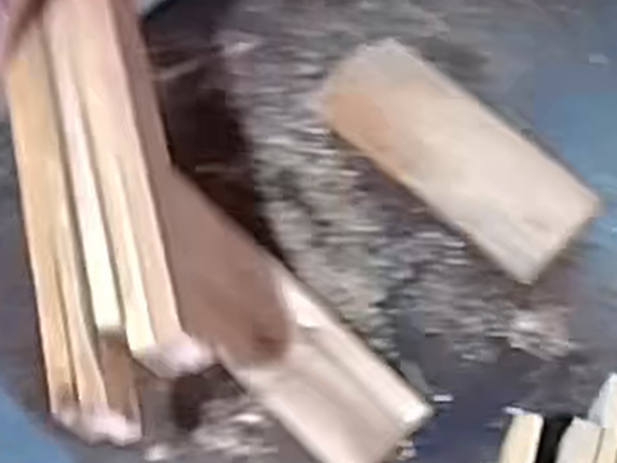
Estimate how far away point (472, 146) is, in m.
0.701
